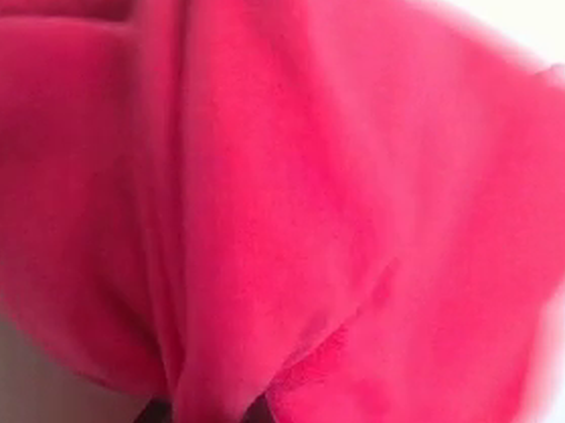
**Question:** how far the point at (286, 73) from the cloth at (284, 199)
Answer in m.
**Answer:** 0.024 m

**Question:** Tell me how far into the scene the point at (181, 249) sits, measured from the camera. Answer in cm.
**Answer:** 13.4 cm

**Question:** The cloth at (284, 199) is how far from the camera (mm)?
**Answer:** 148 mm

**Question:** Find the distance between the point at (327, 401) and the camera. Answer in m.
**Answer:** 0.180 m

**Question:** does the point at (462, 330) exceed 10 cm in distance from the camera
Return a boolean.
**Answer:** true

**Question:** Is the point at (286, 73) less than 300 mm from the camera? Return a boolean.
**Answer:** true

